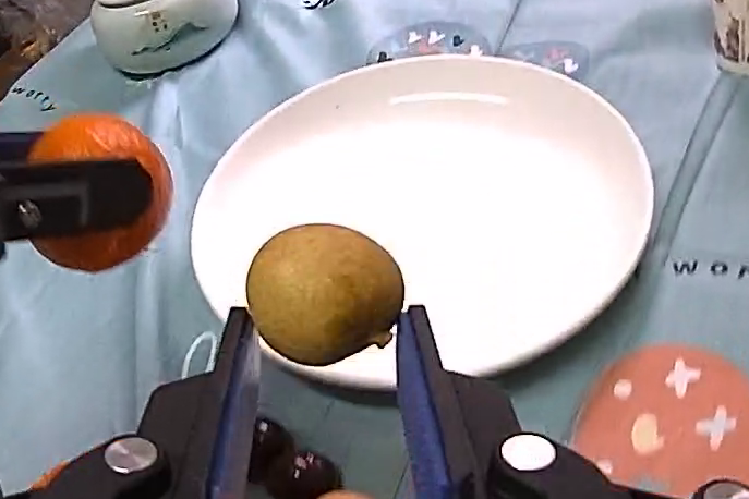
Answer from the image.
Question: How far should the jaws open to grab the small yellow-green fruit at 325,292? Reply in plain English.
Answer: The real width of the small yellow-green fruit at 325,292 is roughly 1.0 inches.

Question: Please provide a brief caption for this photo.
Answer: Robotic grippers handle fruit around a white dish on a cloth-covered surface.

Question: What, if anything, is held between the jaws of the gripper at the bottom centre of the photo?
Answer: The gripper is holding a rounded, yellowish-green fruit with a short stem.

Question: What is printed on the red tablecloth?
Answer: The tablecloth is light blue, with words and patterned shapes.

